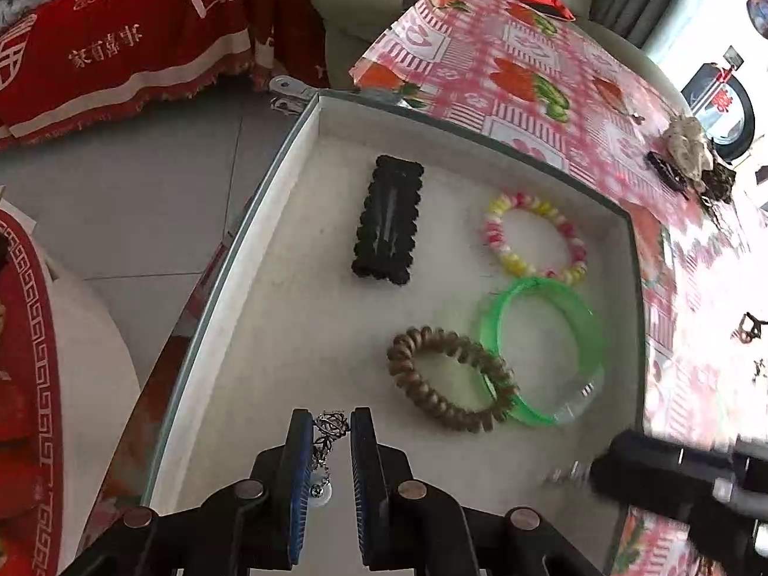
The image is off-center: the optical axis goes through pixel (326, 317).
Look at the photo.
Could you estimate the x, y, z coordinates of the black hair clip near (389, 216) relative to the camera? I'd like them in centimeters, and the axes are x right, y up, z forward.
(2.9, 5.5, 17.7)
